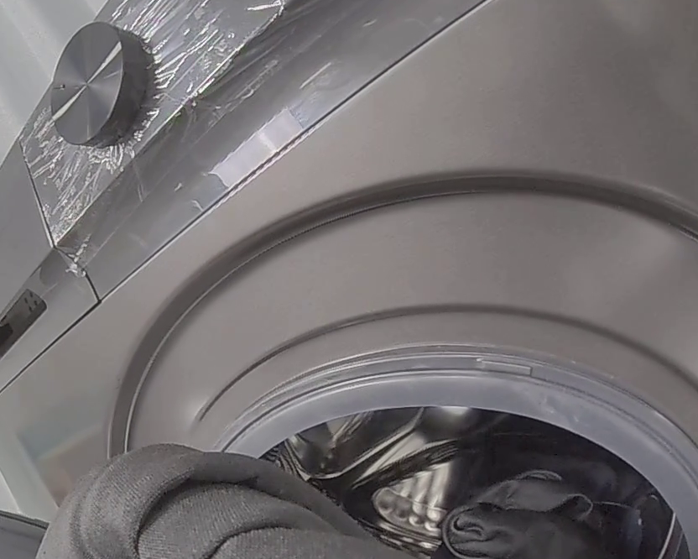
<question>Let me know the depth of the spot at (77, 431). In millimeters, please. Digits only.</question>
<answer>254</answer>
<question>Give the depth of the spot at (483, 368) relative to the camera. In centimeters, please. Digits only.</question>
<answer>18</answer>
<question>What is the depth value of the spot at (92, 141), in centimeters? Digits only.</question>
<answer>17</answer>
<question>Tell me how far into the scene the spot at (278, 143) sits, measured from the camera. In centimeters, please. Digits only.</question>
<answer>17</answer>
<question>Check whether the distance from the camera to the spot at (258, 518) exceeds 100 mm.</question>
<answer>no</answer>
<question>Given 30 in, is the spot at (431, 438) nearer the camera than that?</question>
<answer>yes</answer>
